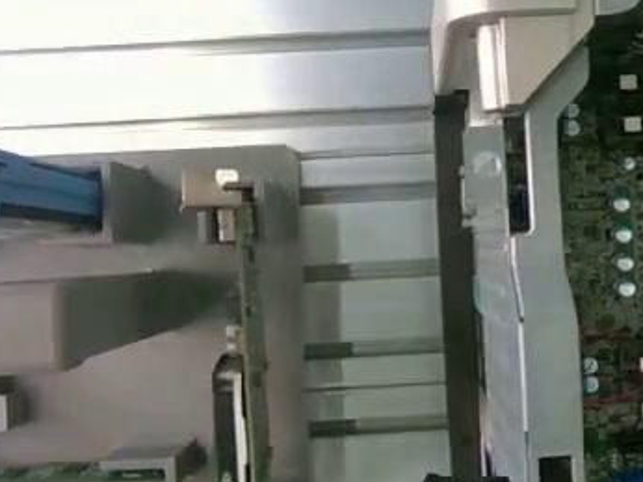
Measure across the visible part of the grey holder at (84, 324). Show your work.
True size ≈ 2.8 cm
Opposite edges: (102, 276), (108, 350)
Apparent size = √((108 - 102)² + (350 - 276)²) = 74 px
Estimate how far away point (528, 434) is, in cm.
21.1
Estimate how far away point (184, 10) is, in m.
0.379
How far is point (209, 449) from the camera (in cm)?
36.4
